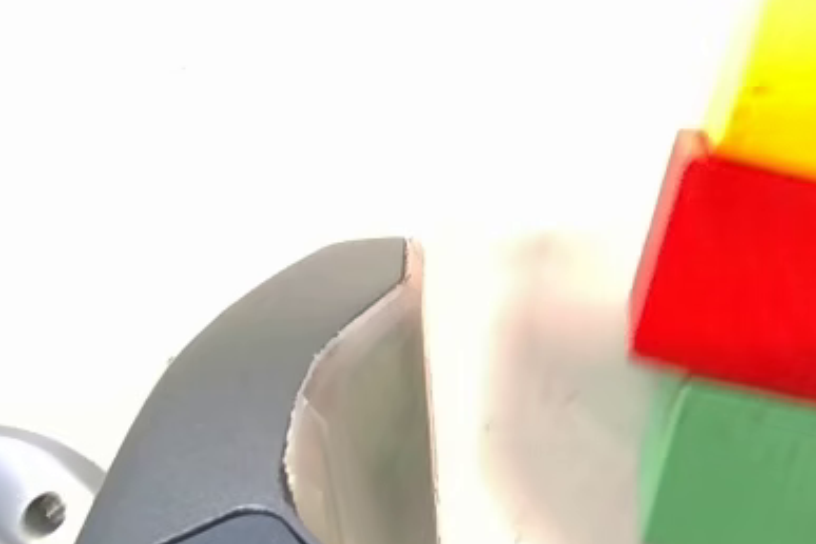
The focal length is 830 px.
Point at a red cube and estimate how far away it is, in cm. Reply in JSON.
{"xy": [770, 270], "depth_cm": 13.2}
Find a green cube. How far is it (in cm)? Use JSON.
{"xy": [762, 481], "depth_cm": 14.8}
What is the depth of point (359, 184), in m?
0.199
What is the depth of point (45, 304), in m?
0.234
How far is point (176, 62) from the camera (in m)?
0.199
